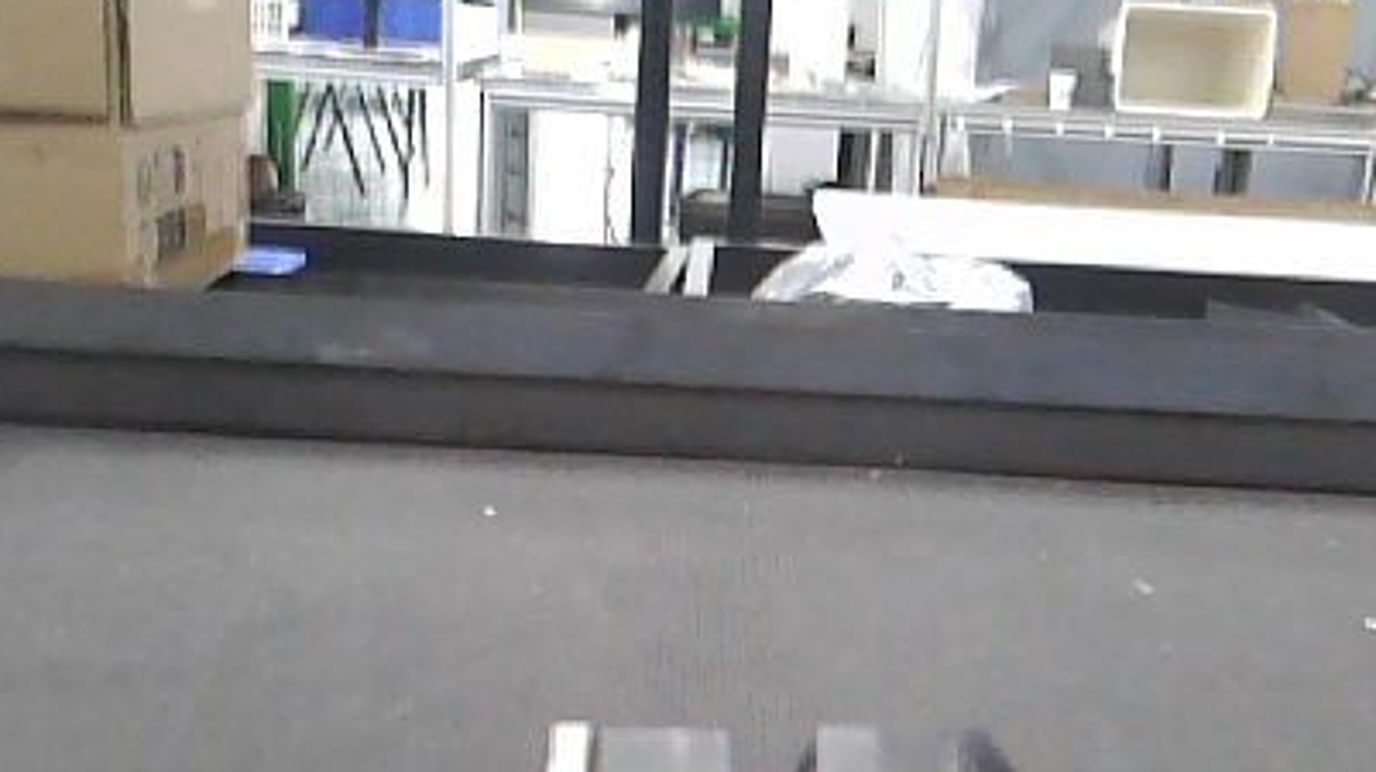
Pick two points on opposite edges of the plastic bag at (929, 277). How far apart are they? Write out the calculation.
True size ~ 24.5 cm
Opposite edges: (778, 270), (1028, 283)
Size in the image = sqrt((1028 - 778)**2 + (283 - 270)**2) = 250 px
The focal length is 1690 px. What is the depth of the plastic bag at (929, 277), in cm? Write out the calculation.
Depth = focal length * true size / size in the image = 1690 * 24.5 / 250 = 165.6 cm
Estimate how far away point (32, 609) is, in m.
0.656
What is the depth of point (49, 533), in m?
0.737
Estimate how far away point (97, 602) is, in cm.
66.3
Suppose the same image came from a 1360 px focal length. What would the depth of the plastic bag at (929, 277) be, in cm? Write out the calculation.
Depth = focal length * true size / size in the image = 1360 * 24.5 / 250 = 133.3 cm
